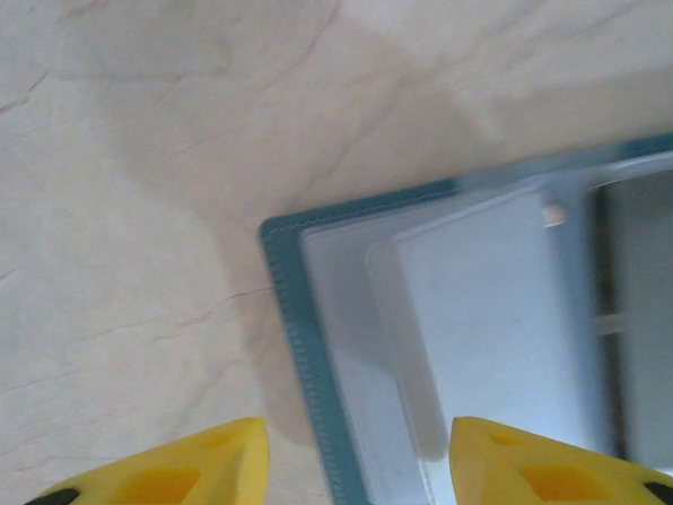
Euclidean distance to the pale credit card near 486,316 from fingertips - 0.057 metres
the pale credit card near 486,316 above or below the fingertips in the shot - above
